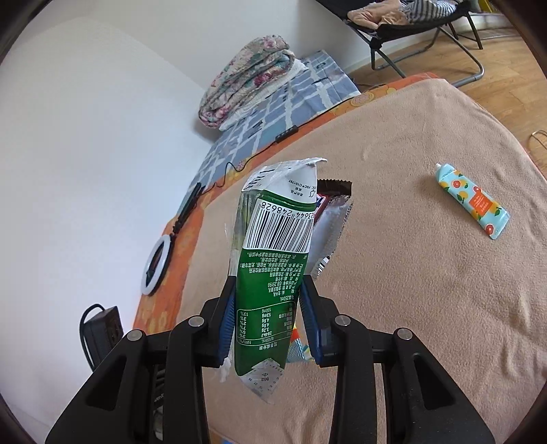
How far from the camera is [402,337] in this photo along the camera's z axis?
0.201 ft

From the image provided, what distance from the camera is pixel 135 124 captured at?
0.950m

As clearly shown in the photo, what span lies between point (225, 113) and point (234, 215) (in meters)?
1.016

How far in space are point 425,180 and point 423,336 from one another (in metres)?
0.172

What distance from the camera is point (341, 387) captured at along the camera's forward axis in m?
0.044

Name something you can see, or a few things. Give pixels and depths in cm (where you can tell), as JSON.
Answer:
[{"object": "carton", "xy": [273, 273], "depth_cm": 10.0}, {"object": "tube", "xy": [471, 199]}]

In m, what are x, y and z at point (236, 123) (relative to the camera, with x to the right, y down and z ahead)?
(-0.209, -0.655, 1.204)

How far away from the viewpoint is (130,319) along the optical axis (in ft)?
2.257

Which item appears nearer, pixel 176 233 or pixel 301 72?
pixel 176 233

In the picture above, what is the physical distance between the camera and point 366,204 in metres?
0.239

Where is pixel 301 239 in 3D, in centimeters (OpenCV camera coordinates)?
(1.5, 0.6, 10.1)

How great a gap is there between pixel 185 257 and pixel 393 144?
567 millimetres

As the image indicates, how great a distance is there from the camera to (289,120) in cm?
62.9

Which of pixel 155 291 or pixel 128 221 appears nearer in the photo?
pixel 155 291

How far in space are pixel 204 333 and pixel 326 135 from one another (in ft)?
1.260

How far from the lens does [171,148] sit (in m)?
1.124

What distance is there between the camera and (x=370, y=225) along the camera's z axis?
0.727 feet

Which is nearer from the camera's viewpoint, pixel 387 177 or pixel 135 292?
pixel 387 177
